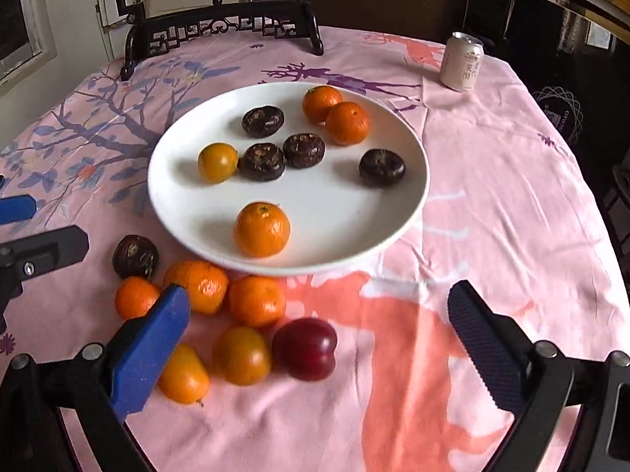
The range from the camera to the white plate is two hundred fifty-six millimetres.
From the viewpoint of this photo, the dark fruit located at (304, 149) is two hundred eighty-three millimetres away.
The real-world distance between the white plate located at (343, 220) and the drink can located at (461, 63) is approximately three hundred forty-eight millimetres.
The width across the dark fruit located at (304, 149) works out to thirty-nine millimetres.
